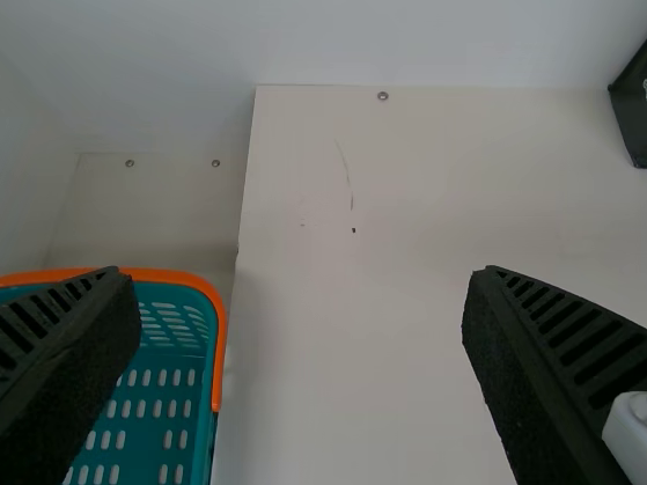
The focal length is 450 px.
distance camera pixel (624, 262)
around 48.2 cm
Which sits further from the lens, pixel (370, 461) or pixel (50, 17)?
pixel (50, 17)
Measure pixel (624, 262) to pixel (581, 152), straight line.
around 15.1 cm
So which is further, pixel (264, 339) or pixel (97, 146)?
pixel (97, 146)
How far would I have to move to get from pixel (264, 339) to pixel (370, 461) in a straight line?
around 14.9 cm
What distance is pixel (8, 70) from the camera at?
around 58.5 cm
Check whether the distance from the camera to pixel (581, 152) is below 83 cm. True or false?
true
